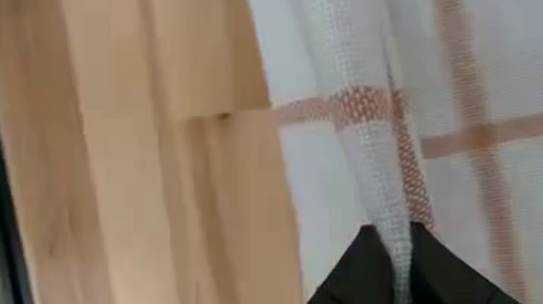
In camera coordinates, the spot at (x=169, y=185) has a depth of 0.191 metres.
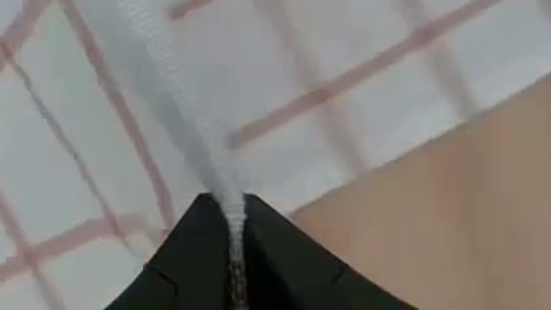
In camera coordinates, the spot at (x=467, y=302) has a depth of 0.258 metres.
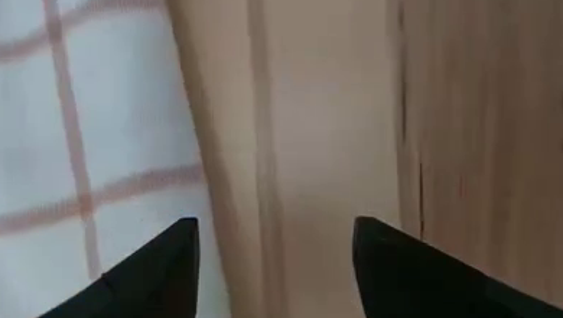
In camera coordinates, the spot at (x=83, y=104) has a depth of 0.162 metres.
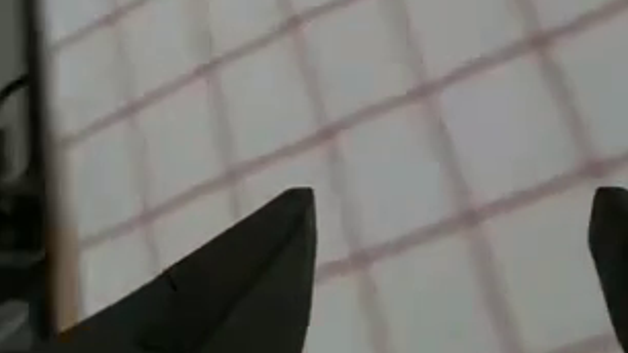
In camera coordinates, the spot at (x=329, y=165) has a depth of 0.328 metres.
